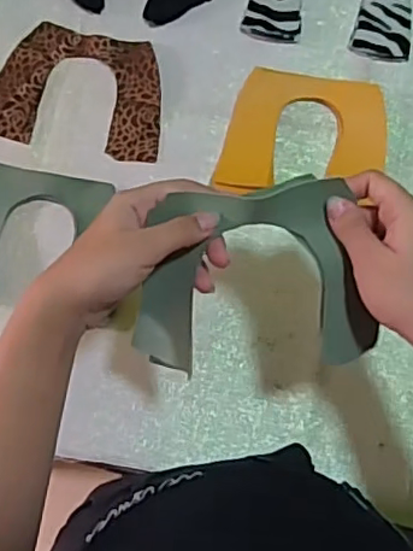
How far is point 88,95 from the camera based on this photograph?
2.124 feet

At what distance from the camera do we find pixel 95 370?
588mm

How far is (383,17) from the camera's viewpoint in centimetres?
65.3

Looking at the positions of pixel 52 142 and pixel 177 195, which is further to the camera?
pixel 52 142

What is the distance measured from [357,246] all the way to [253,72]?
29.3cm

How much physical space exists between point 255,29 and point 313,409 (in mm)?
357

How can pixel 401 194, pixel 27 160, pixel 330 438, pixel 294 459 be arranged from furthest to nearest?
pixel 27 160 → pixel 330 438 → pixel 294 459 → pixel 401 194

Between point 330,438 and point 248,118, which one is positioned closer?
point 330,438

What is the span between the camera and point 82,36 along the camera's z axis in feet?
2.158

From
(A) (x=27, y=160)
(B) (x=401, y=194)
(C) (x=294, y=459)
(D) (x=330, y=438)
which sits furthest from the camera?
(A) (x=27, y=160)

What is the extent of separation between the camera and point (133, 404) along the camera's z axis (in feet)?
1.924

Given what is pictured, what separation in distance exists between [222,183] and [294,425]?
217 mm

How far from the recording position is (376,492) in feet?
1.881

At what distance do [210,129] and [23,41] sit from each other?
0.197 metres

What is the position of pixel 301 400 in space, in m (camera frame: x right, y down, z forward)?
(0.080, 0.105, 0.583)

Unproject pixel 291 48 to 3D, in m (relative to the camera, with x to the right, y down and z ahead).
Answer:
(0.081, -0.215, 0.653)

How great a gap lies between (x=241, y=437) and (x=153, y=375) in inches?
3.54

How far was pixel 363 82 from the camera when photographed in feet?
2.075

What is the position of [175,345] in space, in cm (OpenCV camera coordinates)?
(-2.1, 4.6, 45.8)

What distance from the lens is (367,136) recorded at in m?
0.627

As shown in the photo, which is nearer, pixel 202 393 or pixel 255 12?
pixel 202 393

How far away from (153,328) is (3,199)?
239 millimetres

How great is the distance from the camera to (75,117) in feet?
2.108
